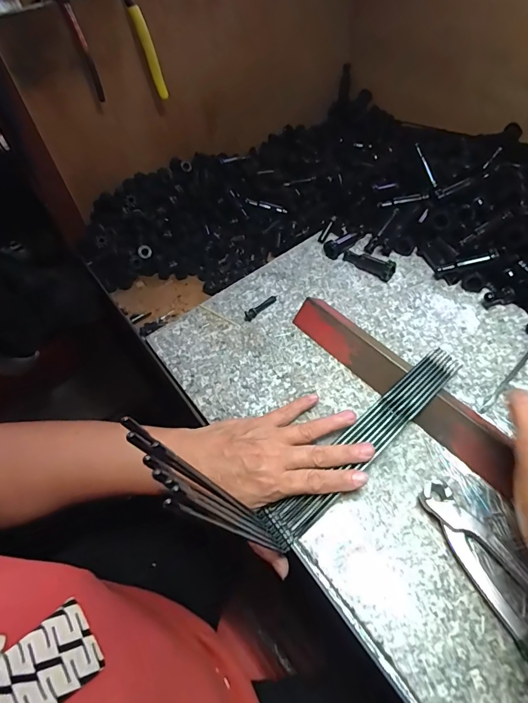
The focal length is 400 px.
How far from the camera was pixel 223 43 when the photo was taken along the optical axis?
0.540m

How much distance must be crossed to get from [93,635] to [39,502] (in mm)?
131

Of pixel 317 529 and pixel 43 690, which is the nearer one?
pixel 43 690

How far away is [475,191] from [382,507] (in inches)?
15.46

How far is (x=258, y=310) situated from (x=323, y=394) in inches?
5.24

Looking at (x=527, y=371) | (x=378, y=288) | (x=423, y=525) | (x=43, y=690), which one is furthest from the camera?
(x=378, y=288)

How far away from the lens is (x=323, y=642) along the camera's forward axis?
47.8cm

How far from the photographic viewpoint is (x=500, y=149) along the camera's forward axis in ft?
1.719

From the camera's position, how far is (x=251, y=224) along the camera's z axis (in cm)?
57.7

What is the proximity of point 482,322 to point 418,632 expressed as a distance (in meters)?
0.308

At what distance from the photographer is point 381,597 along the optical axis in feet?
1.057

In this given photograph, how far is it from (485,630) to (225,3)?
0.707 m

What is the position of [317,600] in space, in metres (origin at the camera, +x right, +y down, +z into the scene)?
(0.060, 0.280, 0.499)

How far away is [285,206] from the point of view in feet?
1.946

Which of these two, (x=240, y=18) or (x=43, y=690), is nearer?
(x=43, y=690)

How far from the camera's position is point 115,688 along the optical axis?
251 millimetres

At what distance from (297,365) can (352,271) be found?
0.530 feet

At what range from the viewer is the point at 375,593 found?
1.061ft

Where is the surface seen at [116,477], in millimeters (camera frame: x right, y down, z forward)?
(-125, 103, 354)

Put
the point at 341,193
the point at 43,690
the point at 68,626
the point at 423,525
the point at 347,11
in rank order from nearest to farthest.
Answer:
the point at 43,690
the point at 68,626
the point at 423,525
the point at 341,193
the point at 347,11

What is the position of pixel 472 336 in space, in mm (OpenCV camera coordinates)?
(230, -21, 448)

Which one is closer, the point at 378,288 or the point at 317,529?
the point at 317,529

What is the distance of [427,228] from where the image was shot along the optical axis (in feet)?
1.639
